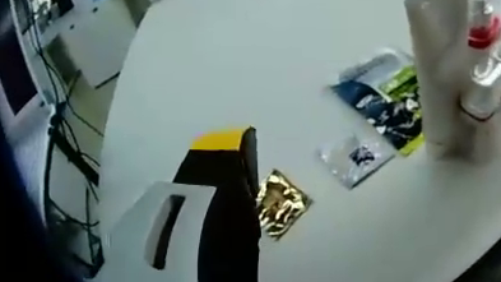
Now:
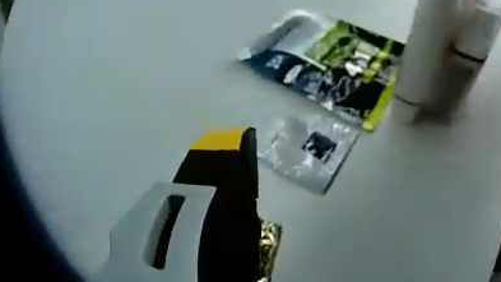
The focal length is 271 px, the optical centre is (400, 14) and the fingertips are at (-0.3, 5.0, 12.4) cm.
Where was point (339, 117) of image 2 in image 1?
[386, 140]
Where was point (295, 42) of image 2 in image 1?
[374, 76]
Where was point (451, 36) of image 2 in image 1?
[457, 96]
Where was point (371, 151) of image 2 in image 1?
[399, 169]
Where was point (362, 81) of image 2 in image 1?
[416, 114]
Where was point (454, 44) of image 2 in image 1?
[460, 102]
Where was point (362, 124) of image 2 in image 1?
[400, 148]
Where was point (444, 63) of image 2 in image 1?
[455, 115]
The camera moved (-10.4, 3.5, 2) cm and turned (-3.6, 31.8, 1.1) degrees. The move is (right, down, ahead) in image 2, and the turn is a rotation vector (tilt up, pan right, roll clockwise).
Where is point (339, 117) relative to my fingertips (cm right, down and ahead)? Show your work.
Match in image 1: (386, 140)
Lens distortion: large, but it has little effect on this depth
Corrected for the turn = (386, 140) rotated by (3.6, -31.8, -1.1) degrees = (218, 145)
Parallax in x = 218 - 339 = -121 px
Pixels from centre = 218 - 400 = -182 px
Depth = (focal length · move right - pixels from centre · move ahead) / parallax = (271 · (-10.4) - (-182) · 2) / (-121) = (-2818.4 - (-364)) / (-121) = -2454.4 / (-121) = 20.3 cm
Right of the camera ≈ -4.9 cm
Down from the camera ≈ 8.3 cm
From the fingertips = (right, down, depth) - fingertips = (-4.9, 8.3, 20.3) - (-0.3, 5.0, 12.4) = (-4.6, 3.3, 7.9) cm
Is that point where the fingertips would close? no
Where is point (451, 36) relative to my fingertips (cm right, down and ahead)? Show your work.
Match in image 1: (457, 96)
Lens distortion: small
Corrected for the turn = (457, 96) rotated by (3.6, -31.8, -1.1) degrees = (304, 81)
Parallax in x = 304 - 451 = -147 px
Pixels from centre = 304 - 400 = -96 px
Depth = (focal length · move right - pixels from centre · move ahead) / parallax = (271 · (-10.4) - (-96) · 2) / (-147) = (-2818.4 - (-192)) / (-147) = -2626.4 / (-147) = 17.9 cm
Right of the camera = (x - centre x) · depth / focal length = (451 - 400) · 17.9 / 271 = 3.4 cm
Down from the camera = (y - centre y) · depth / focal length = (36 - 14) · 17.9 / 271 = 1.5 cm
From the fingertips = (right, down, depth) - fingertips = (3.4, 1.5, 17.9) - (-0.3, 5.0, 12.4) = (3.7, -3.5, 5.5) cm
Is that point where the fingertips would close? no
